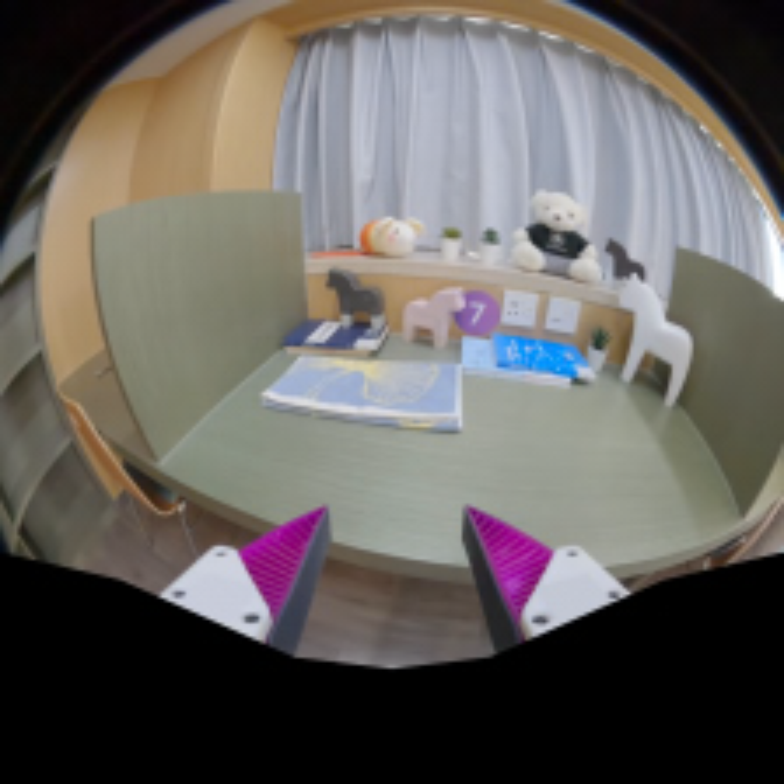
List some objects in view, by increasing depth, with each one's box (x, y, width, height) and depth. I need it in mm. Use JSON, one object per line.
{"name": "bright blue book", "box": [262, 357, 200, 73], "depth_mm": 532}
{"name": "black horse figurine", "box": [606, 238, 38, 42], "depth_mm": 605}
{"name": "small potted plant", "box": [588, 326, 24, 48], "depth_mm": 628}
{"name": "white teddy bear", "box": [511, 189, 91, 95], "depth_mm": 653}
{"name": "bright blue book", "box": [494, 332, 101, 50], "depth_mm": 658}
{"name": "pink horse figurine", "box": [402, 287, 64, 63], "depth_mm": 692}
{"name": "small potted plant", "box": [480, 228, 20, 38], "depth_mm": 713}
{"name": "black horse figurine", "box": [326, 270, 59, 59], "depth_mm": 717}
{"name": "dark blue book", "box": [284, 318, 104, 39], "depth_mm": 727}
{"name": "orange and white plush toy", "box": [360, 217, 64, 39], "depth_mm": 728}
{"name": "purple round sign", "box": [455, 290, 45, 46], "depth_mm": 730}
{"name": "small potted plant", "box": [441, 228, 21, 34], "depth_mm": 777}

